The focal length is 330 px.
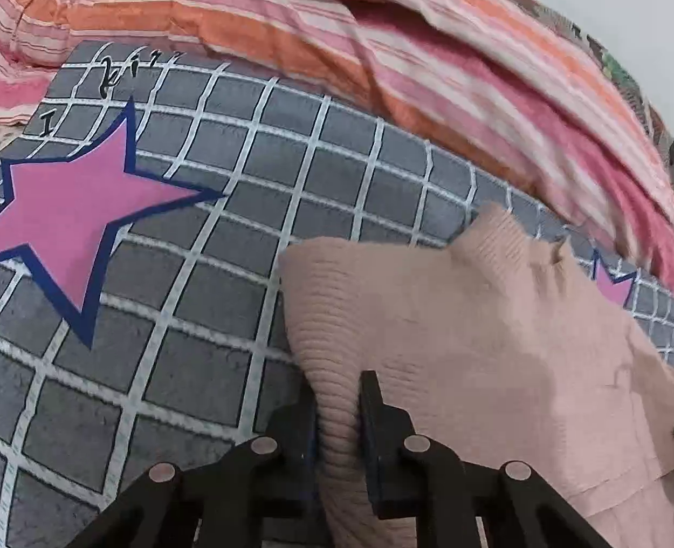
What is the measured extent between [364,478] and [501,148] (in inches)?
10.85

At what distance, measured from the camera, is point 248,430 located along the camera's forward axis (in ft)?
0.349

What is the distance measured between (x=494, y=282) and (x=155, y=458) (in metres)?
0.206

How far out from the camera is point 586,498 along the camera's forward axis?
113 mm

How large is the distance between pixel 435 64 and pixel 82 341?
295 mm

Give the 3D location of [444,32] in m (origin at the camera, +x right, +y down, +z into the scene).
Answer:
(0.087, -0.199, 0.208)

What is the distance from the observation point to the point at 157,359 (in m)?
0.110

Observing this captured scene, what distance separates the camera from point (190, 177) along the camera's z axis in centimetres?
19.0

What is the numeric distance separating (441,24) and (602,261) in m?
0.273

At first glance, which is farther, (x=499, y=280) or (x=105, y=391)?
(x=499, y=280)

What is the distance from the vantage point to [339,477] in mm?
88

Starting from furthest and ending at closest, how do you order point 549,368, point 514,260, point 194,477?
point 514,260, point 549,368, point 194,477

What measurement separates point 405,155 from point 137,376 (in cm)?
21.1

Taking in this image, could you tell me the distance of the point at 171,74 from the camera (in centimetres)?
19.4

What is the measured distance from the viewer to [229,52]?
227 mm

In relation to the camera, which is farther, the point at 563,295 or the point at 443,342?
the point at 563,295

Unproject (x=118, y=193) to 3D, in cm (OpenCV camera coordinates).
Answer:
(-12.7, -4.9, 16.0)

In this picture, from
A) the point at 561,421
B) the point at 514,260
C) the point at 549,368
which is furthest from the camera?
the point at 514,260

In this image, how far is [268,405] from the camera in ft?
0.381

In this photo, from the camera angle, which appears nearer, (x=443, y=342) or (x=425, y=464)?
(x=425, y=464)

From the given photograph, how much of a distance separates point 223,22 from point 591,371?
407 millimetres

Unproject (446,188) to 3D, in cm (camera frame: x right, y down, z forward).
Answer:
(8.1, -6.4, 23.0)

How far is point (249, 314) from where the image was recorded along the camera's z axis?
5.61 inches
